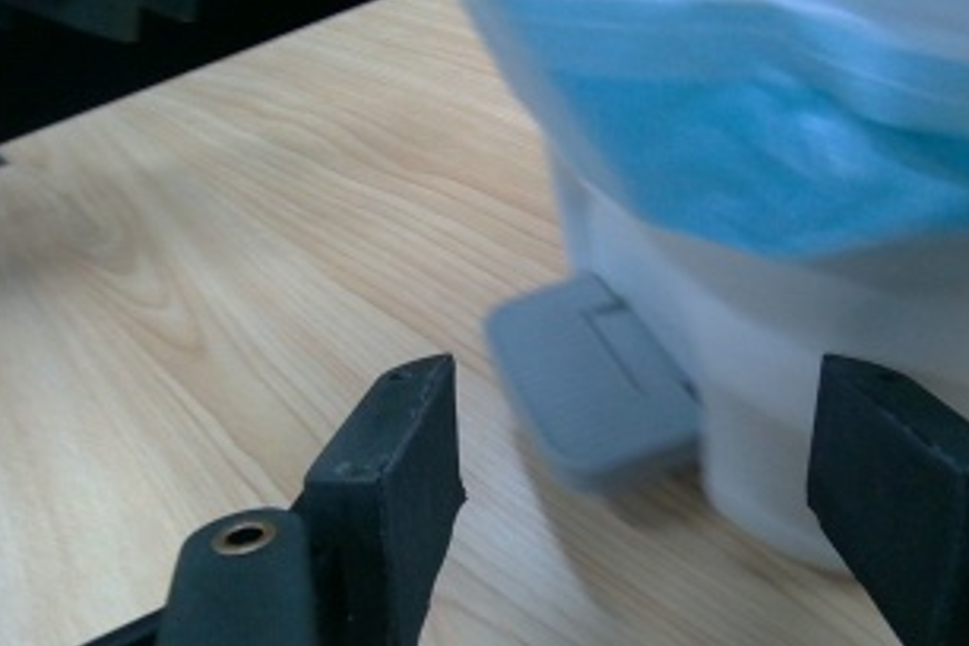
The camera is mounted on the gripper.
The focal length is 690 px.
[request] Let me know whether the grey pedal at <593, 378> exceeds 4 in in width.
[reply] no
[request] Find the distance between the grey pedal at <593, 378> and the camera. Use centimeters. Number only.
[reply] 17.4
